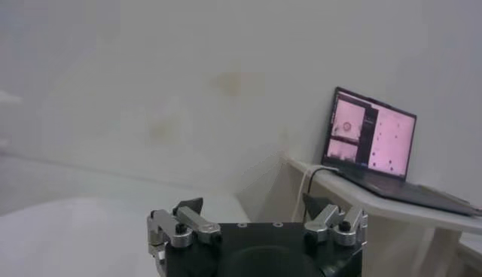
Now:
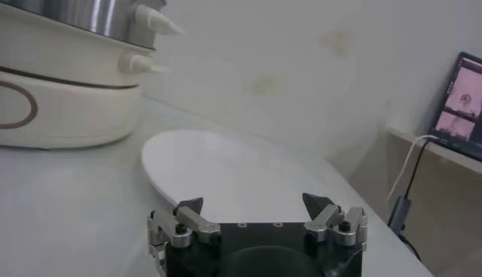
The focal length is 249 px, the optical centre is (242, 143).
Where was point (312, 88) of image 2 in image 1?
[209, 129]
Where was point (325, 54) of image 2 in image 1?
[217, 96]
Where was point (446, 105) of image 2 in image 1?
[332, 133]
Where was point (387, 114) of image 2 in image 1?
[285, 146]
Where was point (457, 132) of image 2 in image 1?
[345, 155]
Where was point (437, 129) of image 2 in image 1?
[328, 155]
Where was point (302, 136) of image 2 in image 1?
[206, 177]
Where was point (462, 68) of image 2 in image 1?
[339, 101]
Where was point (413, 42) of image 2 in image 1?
[296, 80]
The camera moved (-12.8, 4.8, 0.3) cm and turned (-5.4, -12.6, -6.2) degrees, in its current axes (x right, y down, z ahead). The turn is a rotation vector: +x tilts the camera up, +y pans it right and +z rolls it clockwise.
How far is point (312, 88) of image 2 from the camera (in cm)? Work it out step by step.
Same point in image 1: (209, 129)
Lens distortion: small
With the camera's turn undone = (209, 129) rotated by (5.4, 12.6, 6.2) degrees = (267, 105)
Parallax in x = 267 - 312 = -45 px
Pixels from centre = 267 - 242 = 25 px
Depth = (focal length * move right - pixels from centre * move ahead) / parallax = (249 * (-12.8) - 25 * 0.3) / (-45) = (-3187.2 - 7.5) / (-45) = -3194.7 / (-45) = 71.0 cm
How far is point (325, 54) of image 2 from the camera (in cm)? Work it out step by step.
Same point in image 1: (217, 96)
Lens distortion: small
With the camera's turn undone = (217, 96) rotated by (5.4, 12.6, 6.2) degrees = (279, 71)
Parallax in x = 279 - 325 = -46 px
Pixels from centre = 279 - 242 = 37 px
Depth = (focal length * move right - pixels from centre * move ahead) / parallax = (249 * (-12.8) - 37 * 0.3) / (-46) = (-3187.2 - 11.1) / (-46) = -3198.3 / (-46) = 69.5 cm
